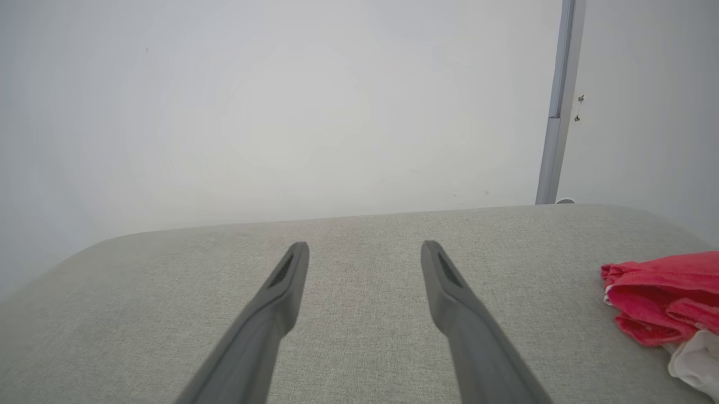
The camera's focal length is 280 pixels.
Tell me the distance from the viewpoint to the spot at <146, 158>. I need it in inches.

23.8 inches

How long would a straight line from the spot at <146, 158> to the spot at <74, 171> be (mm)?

203 millimeters

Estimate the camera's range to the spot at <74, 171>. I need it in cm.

62.8 centimeters

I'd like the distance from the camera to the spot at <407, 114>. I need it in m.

0.551 meters

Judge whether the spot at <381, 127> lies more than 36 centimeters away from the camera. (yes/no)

yes

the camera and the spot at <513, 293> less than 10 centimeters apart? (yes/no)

no

